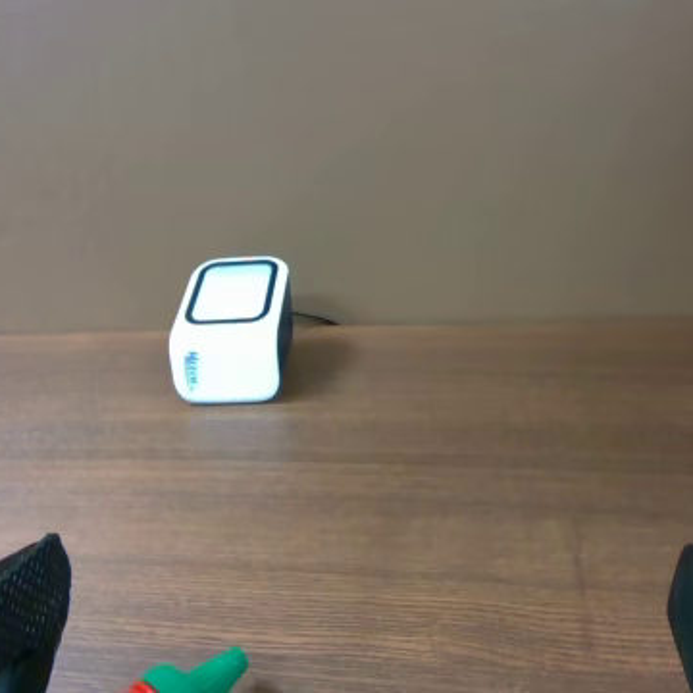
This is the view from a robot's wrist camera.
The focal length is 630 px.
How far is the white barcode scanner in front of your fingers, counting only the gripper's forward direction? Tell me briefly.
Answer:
Close to 15.2 inches.
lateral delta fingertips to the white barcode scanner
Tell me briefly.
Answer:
Best guess: 4.4 inches left.
